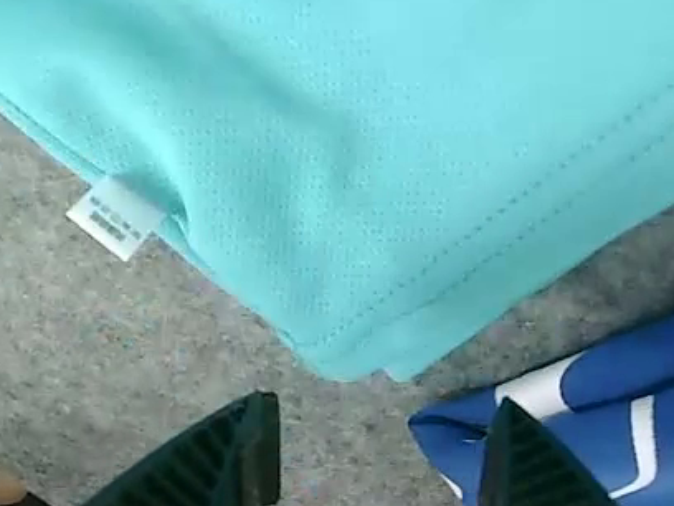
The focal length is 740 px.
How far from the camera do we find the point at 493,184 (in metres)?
0.149

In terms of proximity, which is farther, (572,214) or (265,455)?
(572,214)

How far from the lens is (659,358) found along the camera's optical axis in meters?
0.145

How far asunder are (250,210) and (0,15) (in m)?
0.062

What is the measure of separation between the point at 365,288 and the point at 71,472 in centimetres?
11.8

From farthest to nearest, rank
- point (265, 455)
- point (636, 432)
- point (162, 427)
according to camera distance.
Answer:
point (162, 427) → point (636, 432) → point (265, 455)

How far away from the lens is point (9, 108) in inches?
6.35

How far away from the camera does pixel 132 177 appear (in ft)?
0.538

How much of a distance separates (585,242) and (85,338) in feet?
0.411

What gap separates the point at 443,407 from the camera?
0.175 meters

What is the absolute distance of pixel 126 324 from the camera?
18.8 centimetres

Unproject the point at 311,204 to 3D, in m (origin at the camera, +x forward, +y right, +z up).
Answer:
(0.159, -0.005, 0.010)

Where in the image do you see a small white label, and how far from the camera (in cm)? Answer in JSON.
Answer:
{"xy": [113, 217], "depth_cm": 16.3}

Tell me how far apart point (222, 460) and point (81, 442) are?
0.396 ft

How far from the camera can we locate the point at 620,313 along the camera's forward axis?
0.515 feet

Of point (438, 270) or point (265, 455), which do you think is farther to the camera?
point (438, 270)

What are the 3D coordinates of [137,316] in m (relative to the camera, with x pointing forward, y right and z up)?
(0.185, -0.050, -0.016)

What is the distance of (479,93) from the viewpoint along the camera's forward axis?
140 mm
